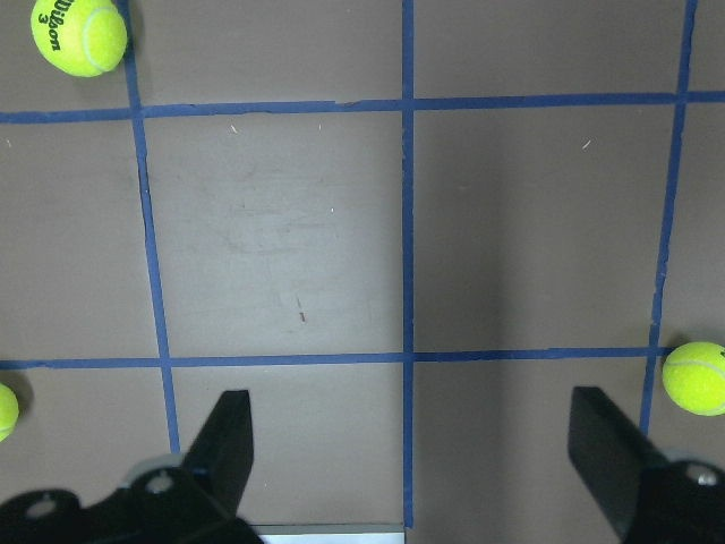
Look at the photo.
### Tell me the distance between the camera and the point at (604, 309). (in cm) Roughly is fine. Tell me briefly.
Roughly 51 cm.

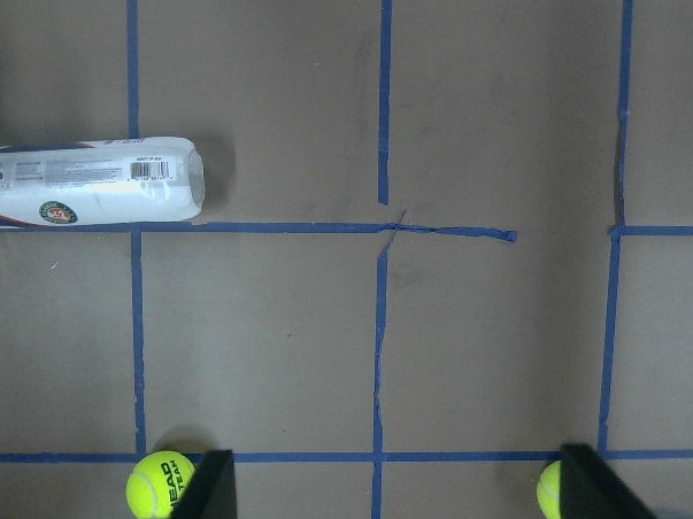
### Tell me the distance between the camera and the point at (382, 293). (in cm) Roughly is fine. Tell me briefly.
Roughly 54 cm.

